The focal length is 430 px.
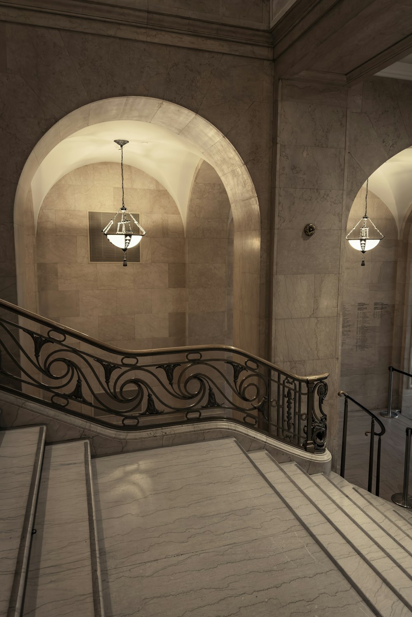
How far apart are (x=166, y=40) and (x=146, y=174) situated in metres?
4.75

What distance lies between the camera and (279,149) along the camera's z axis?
5.25m

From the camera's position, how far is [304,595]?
2627 mm

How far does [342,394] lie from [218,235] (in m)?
4.77

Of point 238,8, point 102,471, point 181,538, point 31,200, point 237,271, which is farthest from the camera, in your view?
point 31,200

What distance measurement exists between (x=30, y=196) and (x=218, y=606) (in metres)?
7.19

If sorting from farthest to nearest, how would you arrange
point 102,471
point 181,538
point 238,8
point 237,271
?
1. point 237,271
2. point 238,8
3. point 102,471
4. point 181,538

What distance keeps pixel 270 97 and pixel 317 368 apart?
3503 millimetres

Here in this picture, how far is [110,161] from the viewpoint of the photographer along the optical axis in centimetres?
912

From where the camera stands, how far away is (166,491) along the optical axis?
3.66 meters

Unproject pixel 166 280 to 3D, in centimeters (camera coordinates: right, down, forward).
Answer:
(-90, -63, 973)

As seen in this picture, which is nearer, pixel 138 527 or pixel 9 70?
pixel 138 527

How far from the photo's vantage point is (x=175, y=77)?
4.88 meters

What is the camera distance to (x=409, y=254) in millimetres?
10469

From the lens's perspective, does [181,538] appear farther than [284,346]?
No

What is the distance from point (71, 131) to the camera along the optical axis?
17.1ft

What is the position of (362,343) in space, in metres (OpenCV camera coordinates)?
(3.90, 0.88, 10.71)

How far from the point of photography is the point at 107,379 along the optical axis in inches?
165

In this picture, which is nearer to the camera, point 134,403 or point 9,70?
point 9,70

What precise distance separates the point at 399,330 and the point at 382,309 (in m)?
0.67

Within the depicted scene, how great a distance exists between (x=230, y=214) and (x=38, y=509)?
23.1ft

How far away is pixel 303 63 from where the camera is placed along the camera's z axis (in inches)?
186

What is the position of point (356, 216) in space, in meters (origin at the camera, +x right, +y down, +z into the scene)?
(3.62, -2.21, 10.30)
